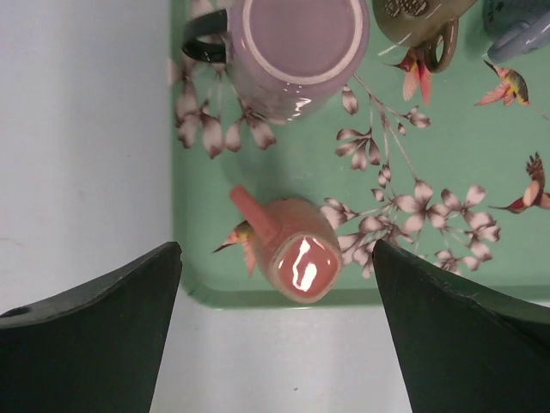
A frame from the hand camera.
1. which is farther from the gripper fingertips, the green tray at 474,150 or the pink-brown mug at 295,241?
the green tray
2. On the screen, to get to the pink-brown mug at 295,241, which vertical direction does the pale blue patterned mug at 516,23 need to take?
down
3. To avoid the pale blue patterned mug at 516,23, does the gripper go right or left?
left
